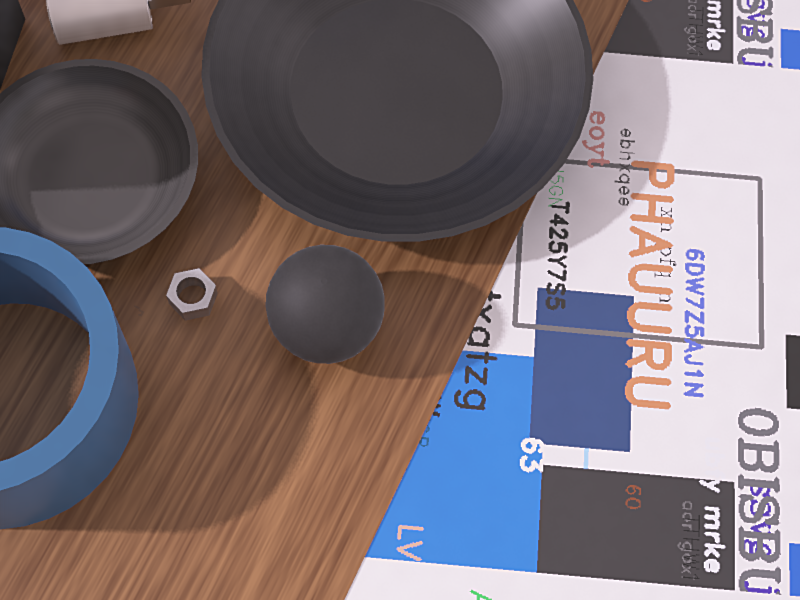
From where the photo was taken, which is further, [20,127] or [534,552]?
[20,127]

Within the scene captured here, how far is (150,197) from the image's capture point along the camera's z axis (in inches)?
21.60

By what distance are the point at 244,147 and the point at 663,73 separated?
6.85 inches

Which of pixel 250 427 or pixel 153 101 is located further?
pixel 153 101

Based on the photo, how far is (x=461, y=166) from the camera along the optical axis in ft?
1.830

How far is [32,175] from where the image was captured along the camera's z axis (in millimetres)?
551

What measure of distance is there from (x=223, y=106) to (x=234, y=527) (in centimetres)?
15.9

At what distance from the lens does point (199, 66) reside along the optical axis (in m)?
0.576

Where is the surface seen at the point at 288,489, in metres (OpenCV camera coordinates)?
(-0.040, 0.068, 0.513)

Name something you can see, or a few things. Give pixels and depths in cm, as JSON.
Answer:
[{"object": "bowl", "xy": [94, 157], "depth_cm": 55.5}, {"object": "plate", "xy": [398, 107], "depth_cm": 56.7}]

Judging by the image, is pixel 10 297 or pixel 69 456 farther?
pixel 10 297

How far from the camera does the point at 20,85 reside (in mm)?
549

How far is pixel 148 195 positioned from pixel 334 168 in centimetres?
7.2

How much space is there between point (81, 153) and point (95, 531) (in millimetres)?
148

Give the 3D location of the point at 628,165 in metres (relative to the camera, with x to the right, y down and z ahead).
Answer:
(0.090, -0.053, 0.566)

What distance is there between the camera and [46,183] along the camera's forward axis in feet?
1.804

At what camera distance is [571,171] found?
22.20 inches

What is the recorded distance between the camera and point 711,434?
1.724ft
